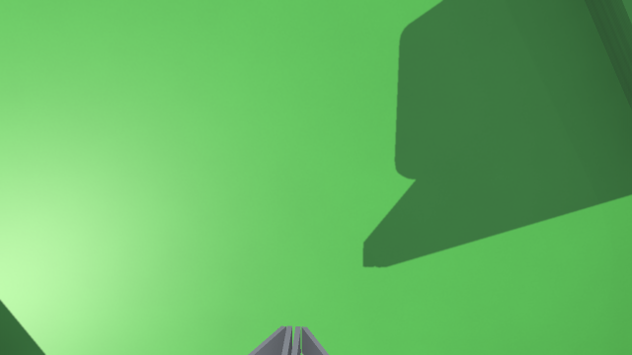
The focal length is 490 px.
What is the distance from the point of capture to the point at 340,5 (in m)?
0.142

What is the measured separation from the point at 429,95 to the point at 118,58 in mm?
94

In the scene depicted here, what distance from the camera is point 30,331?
0.174 metres

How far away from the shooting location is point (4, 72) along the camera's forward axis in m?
0.150

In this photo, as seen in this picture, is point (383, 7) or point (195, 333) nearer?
point (383, 7)

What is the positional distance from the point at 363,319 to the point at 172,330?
0.220ft

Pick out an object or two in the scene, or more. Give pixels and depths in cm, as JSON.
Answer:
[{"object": "tray", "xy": [316, 176], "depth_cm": 15.6}]

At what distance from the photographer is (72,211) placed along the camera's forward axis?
161mm

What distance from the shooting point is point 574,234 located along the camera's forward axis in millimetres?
158

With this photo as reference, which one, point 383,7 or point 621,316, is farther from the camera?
point 621,316

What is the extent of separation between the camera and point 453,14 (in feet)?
0.464

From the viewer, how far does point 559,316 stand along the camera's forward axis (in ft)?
0.544

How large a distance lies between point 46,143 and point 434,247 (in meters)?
0.128

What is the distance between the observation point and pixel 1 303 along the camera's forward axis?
0.171m

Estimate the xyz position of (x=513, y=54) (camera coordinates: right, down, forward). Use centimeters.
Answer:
(5.8, -3.6, 14.4)

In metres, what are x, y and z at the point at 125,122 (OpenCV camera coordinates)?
(-0.059, -0.017, 0.153)
